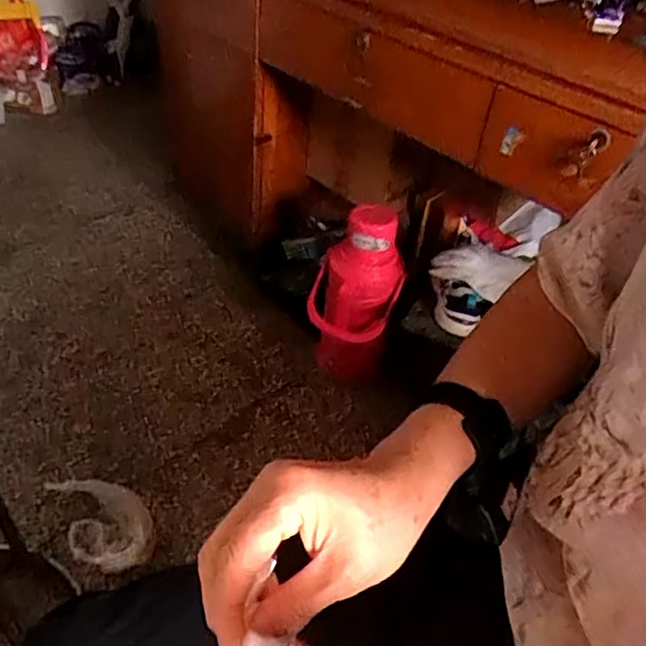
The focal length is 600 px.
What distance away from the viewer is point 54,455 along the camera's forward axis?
3.709 feet

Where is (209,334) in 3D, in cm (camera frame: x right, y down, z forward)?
(-27.3, 2.7, 144.1)

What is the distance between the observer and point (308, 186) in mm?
1459

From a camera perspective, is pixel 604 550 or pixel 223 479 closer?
pixel 604 550

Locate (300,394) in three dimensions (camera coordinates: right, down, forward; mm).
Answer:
(-50, 157, 1304)

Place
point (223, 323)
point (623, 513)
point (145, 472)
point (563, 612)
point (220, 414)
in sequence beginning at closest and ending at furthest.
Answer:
point (623, 513)
point (563, 612)
point (145, 472)
point (220, 414)
point (223, 323)

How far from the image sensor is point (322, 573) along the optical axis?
0.978 feet

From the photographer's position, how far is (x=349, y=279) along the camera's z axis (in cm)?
115.2

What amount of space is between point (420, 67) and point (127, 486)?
2.994ft

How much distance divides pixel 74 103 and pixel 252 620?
2.35m

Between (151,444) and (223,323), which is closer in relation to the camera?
(151,444)

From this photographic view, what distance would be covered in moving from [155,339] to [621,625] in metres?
1.23

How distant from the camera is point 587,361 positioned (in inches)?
16.14

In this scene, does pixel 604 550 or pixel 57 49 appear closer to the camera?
pixel 604 550

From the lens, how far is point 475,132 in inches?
46.12

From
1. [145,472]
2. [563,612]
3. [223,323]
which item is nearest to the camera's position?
[563,612]

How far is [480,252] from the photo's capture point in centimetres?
106.1

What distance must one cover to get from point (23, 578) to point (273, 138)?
98.4 centimetres

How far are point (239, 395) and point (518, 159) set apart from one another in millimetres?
762

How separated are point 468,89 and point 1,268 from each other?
1.25 m

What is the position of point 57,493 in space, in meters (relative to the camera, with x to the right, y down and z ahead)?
(-0.472, 0.304, 1.062)

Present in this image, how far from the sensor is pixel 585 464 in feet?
1.12

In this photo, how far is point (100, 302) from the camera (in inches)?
56.94
